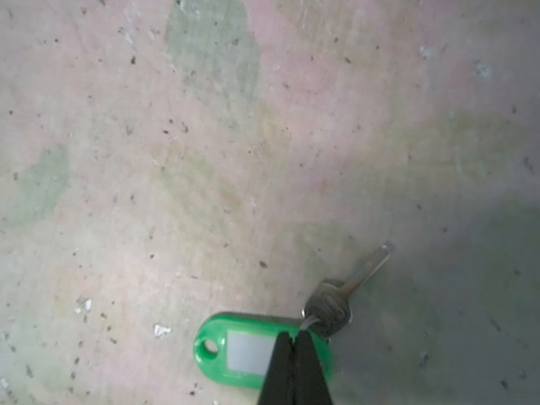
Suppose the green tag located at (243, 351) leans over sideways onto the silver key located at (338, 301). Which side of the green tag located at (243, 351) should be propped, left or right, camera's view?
right
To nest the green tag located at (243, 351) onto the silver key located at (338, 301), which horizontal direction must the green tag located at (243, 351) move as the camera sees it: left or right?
right
